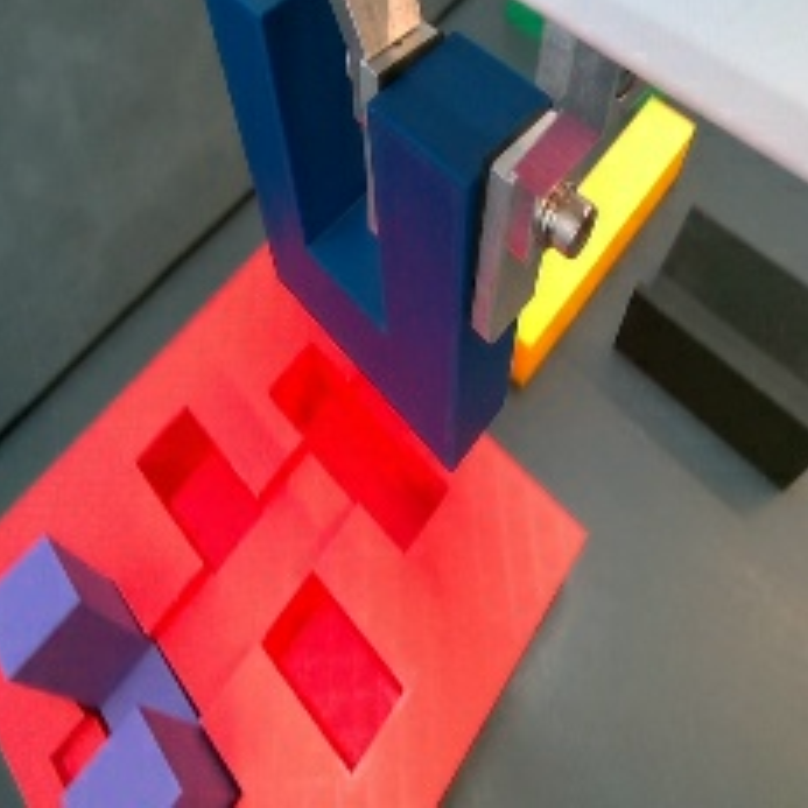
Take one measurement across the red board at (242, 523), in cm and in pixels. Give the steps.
Real size ≈ 22.8 cm
Opposite edges: (110, 414), (481, 722)
Size in pixels = √((481 − 110)² + (722 − 414)²) = 482 px
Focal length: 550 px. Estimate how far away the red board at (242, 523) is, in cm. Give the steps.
Distance from the camera = focal length × real size / size in pixels = 550 × 22.8 / 482 = 26.0 cm
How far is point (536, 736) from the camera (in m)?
0.28
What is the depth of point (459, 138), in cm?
11.8
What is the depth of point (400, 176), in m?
0.13
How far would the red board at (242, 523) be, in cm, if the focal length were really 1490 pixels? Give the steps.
Distance from the camera = focal length × real size / size in pixels = 1490 × 22.8 / 482 = 70.5 cm
